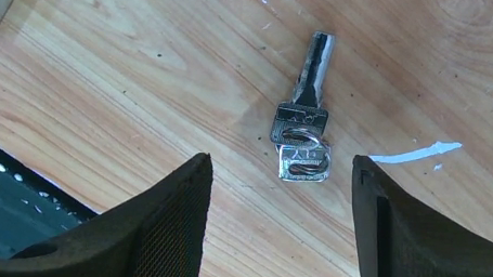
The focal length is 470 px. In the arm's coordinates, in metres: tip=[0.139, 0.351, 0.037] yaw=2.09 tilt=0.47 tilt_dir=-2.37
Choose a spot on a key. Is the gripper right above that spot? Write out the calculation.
Key: at (300, 114)
Where the gripper would land: (289, 146)
Gap right in the picture ≈ 0.004 m
Gap up in the picture ≈ 0.014 m
Picture right, in the arm's axes = (cos(yaw), sin(yaw)) = (cos(2.09), sin(2.09)) = (-0.496, 0.868)
Picture up, in the arm's axes = (-sin(yaw), cos(yaw)) = (-0.868, -0.496)
Move = gap right × picture right + gap up × picture up = 0.004 × (-0.496, 0.868) + 0.014 × (-0.868, -0.496) = (-0.014, -0.003) m
Target = tip + move = (0.139, 0.351) + (-0.014, -0.003) = (0.125, 0.348) m
Length of the move = √((-0.014)² + (-0.003)²) = 0.014 m
Lined up (within 0.02 m)? 0.014 < 0.02, so yes
